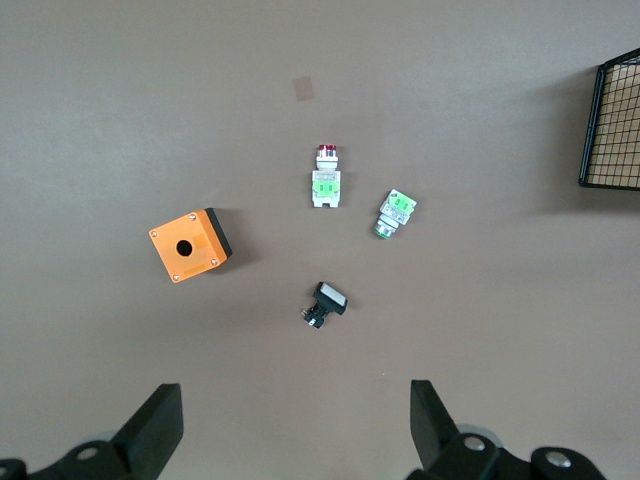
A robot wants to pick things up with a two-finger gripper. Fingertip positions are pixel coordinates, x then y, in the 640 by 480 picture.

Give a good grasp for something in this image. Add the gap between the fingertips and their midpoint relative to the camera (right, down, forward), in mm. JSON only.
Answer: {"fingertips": [[304, 283], [347, 318]], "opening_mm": 83, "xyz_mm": [4, 83, 564]}

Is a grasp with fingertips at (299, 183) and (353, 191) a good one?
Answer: Yes

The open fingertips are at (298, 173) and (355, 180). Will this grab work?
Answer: Yes

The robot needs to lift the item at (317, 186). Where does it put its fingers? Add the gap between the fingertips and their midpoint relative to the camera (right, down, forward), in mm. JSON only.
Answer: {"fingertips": [[306, 175], [347, 176]], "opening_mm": 56, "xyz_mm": [6, -93, 531]}

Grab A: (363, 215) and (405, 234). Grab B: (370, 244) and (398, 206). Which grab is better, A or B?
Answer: A

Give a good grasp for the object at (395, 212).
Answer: [[372, 204], [409, 224]]

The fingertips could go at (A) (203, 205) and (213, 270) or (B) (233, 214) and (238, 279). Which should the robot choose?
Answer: A

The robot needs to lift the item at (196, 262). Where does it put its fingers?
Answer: [[177, 213], [204, 274]]

